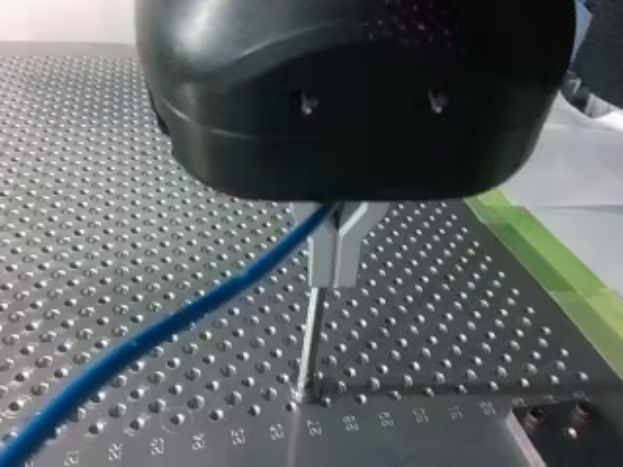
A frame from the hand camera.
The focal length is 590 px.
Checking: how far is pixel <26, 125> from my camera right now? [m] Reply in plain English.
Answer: Pixel <26, 125> sits 0.570 m from the camera.
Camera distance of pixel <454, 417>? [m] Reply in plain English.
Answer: Measured from the camera, pixel <454, 417> is 0.323 m away.
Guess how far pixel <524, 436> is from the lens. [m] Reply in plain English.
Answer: Along the camera's viewing axis, pixel <524, 436> is 0.312 m out.
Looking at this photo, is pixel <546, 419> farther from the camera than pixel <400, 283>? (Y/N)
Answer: N
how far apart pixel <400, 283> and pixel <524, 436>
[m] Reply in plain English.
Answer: As the crow flies, pixel <400, 283> to pixel <524, 436> is 0.140 m.
